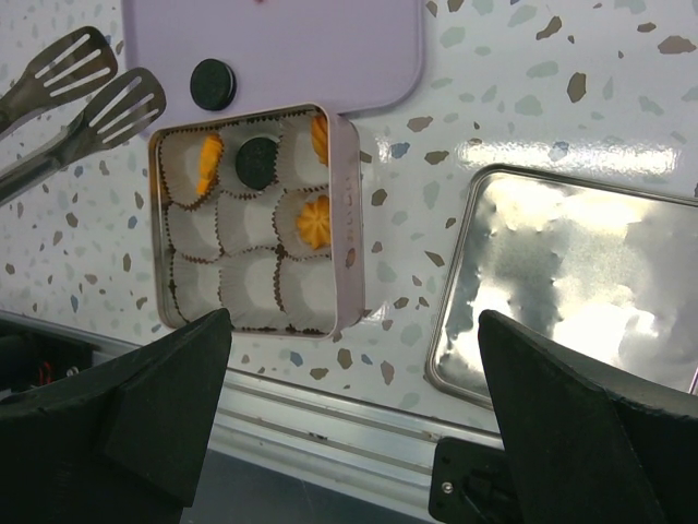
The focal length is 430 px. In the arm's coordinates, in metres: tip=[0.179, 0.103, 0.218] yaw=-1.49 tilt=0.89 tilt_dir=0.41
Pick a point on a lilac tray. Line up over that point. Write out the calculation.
Lilac tray: at (345, 55)
Where the gripper would land: (453, 278)
Offset right in the image: about -0.090 m
Offset up in the image: about 0.187 m
Image right, in the arm's axes = (cos(yaw), sin(yaw)) = (cos(-1.49), sin(-1.49)) = (0.081, -0.997)
Image up, in the arm's axes = (-sin(yaw), cos(yaw)) = (0.997, 0.081)
Move = offset right * image right + offset up * image up = -0.090 * (0.081, -0.997) + 0.187 * (0.997, 0.081) = (0.179, 0.105) m
New position = tip + move = (0.179, 0.103) + (0.179, 0.105) = (0.358, 0.208) m
Length of the move = sqrt(0.179^2 + 0.105^2) = 0.208 m
Lined up to begin with (within 0.02 m)? 0.208 >= 0.02, so no
